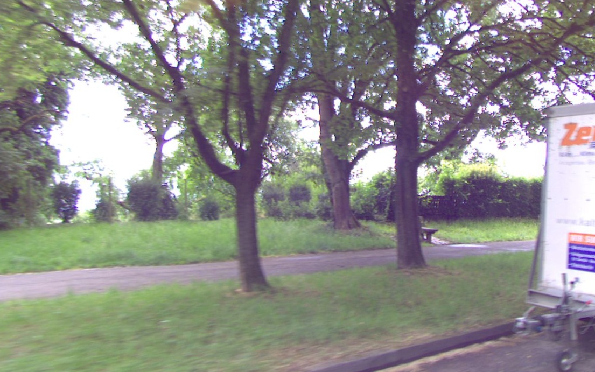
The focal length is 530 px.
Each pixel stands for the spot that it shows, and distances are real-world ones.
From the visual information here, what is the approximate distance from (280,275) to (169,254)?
482 cm

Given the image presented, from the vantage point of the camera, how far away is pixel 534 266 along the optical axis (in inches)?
219

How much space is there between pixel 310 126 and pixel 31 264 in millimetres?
9586

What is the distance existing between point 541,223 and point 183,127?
4167mm

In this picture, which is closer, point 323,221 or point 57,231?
point 57,231

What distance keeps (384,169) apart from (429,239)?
31.4 ft

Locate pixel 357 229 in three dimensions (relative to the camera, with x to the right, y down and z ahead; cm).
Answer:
(203, 139, 1769)

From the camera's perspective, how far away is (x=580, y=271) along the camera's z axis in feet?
16.8

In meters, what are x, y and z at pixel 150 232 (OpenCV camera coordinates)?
(-4.22, 1.31, 15.98)

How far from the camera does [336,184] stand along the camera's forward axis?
1745 centimetres

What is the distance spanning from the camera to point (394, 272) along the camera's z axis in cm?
848

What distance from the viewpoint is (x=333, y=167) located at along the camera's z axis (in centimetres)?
1738

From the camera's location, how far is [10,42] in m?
7.52

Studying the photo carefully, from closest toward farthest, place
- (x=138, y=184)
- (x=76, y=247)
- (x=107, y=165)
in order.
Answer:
(x=76, y=247)
(x=138, y=184)
(x=107, y=165)

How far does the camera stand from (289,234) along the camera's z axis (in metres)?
16.3

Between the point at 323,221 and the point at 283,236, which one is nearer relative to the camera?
the point at 283,236

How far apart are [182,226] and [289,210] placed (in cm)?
469

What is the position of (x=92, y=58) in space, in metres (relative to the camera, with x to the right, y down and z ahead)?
(-3.01, -1.82, 8.26)

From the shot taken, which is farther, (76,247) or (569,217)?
(76,247)

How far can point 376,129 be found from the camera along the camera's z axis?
12.3m

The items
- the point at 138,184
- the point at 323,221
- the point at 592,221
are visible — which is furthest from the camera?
the point at 138,184

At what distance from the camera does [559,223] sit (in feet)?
17.6

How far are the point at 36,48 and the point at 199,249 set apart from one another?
6.54 m
